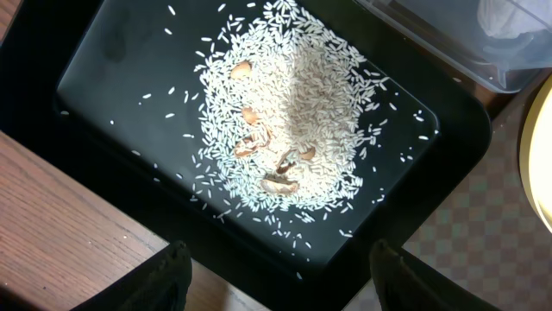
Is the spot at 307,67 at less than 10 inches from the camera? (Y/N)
Y
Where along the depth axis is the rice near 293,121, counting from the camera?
7.9 inches
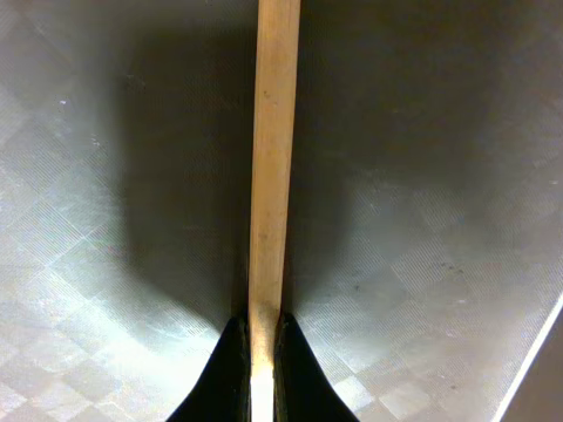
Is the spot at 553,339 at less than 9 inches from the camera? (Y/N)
Y
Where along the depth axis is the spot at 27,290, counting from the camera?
3.4 inches
